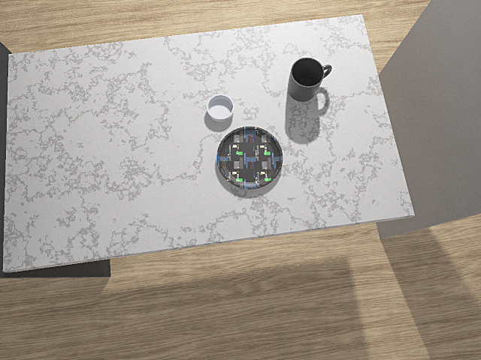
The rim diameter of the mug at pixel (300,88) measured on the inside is 2.7 inches.
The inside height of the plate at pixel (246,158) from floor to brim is 0.3 inches.
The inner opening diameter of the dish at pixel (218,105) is 2.2 inches.
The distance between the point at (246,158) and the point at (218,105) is 5.7 inches.
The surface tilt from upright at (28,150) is 90°.
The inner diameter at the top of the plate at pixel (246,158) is 5.4 inches.
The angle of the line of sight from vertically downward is 15°.
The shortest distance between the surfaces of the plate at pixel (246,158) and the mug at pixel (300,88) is 4.2 inches.
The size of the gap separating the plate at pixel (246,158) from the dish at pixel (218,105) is 1.2 inches.
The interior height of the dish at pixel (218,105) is 0.6 inches.
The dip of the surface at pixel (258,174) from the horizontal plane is 0°.
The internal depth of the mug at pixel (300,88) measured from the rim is 2.8 inches.
